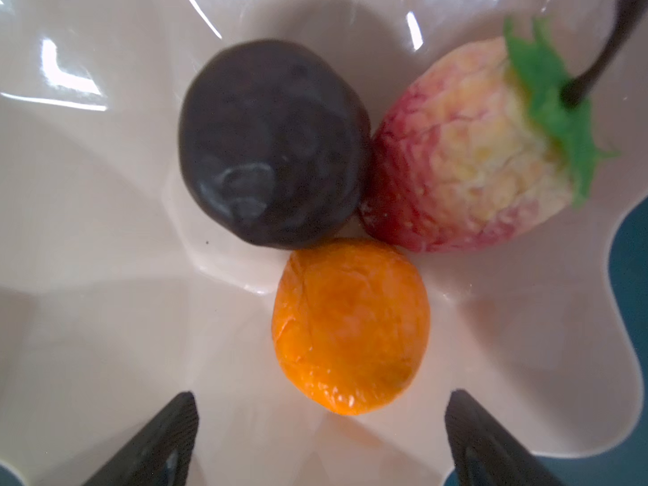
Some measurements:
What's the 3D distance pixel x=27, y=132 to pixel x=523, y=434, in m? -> roughly 0.202 metres
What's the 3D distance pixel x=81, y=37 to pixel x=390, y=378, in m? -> roughly 0.150 metres
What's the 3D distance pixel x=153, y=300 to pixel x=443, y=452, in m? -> roughly 0.131 metres
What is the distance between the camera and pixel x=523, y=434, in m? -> roughly 0.110 metres
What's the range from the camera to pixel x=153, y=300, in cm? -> roughly 12.1 centimetres
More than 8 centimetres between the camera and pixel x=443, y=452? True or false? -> true
